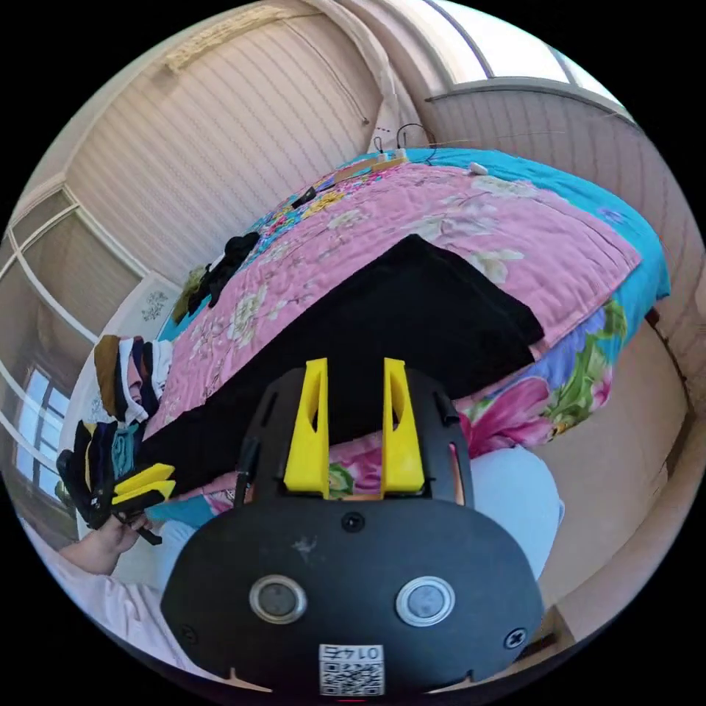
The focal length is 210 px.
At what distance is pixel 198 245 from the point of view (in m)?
1.494

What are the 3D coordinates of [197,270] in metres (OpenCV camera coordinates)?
(-1.153, -0.668, 1.214)

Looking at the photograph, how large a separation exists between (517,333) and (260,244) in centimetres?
113.7

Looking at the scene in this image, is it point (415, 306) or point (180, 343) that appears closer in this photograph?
point (415, 306)

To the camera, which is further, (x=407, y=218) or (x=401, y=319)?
(x=407, y=218)

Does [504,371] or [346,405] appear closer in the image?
[504,371]

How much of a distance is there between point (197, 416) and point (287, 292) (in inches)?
14.09

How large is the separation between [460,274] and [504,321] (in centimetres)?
8.6

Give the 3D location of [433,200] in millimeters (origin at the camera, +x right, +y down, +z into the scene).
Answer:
(195, -376, 381)

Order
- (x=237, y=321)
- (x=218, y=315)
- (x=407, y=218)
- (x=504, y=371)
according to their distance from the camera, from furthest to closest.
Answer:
(x=218, y=315) → (x=237, y=321) → (x=407, y=218) → (x=504, y=371)

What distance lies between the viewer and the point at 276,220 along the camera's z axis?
105.2 centimetres

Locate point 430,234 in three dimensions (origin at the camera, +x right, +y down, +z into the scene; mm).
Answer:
(142, -222, 315)

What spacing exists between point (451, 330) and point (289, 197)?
1.962 metres

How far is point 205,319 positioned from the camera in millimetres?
722

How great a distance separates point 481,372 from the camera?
7.27 inches

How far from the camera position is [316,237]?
54.6 centimetres

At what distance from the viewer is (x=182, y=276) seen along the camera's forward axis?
5.325 feet

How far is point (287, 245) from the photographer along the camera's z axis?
628mm

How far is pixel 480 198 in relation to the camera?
1.015 feet

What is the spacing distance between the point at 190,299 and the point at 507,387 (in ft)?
4.847

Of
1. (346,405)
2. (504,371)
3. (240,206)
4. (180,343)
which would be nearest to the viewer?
(504,371)

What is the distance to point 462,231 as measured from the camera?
0.924 ft

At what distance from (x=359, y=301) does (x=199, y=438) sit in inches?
16.57
